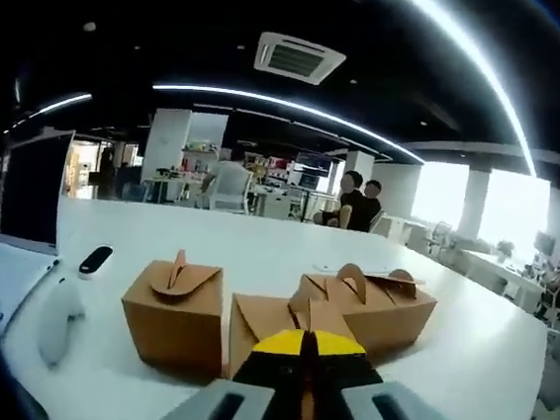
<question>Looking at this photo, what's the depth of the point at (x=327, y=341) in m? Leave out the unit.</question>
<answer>0.09</answer>
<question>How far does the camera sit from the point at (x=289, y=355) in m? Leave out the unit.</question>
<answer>0.08</answer>
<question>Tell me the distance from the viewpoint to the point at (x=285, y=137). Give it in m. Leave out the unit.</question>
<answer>5.89</answer>
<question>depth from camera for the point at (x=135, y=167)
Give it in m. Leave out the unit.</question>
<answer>4.16</answer>
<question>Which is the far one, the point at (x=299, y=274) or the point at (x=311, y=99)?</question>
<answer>point at (x=311, y=99)</answer>
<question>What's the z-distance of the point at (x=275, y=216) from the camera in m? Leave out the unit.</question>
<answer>3.34</answer>
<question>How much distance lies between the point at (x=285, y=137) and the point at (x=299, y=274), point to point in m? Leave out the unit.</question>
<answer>5.88</answer>
